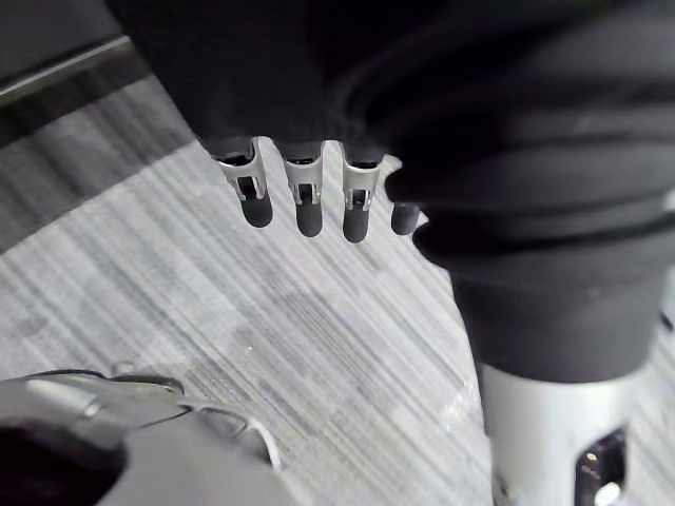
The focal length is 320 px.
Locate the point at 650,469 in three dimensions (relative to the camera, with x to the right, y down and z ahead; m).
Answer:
(0.807, 0.541, 0.844)

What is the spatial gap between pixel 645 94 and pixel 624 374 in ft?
0.181

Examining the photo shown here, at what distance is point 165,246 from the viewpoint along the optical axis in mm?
491

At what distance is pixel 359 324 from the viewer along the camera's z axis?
0.590 meters

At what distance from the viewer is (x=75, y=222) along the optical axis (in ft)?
1.497

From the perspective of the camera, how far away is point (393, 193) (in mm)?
83

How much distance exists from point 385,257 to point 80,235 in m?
0.484

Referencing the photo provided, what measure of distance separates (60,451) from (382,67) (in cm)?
21.2

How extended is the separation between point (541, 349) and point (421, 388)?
0.598 meters

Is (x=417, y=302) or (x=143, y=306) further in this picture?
(x=417, y=302)

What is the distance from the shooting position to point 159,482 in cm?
13.5

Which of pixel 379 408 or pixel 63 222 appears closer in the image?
pixel 63 222

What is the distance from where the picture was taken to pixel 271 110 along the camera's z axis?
0.273 ft

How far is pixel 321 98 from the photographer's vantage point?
0.074m

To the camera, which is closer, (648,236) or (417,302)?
(648,236)

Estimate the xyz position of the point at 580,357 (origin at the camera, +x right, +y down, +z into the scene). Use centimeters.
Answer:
(5.0, 2.0, 6.9)

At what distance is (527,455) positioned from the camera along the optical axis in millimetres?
78

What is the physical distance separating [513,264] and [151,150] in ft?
1.903

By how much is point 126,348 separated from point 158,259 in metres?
0.132

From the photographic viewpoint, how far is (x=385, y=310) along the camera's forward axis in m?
0.612

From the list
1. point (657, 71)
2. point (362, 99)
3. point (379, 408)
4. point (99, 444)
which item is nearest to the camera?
point (657, 71)

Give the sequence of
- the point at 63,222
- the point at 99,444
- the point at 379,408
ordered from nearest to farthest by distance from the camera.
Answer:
1. the point at 99,444
2. the point at 63,222
3. the point at 379,408

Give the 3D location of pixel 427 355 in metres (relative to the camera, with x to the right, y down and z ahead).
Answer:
(0.160, 0.177, 0.629)
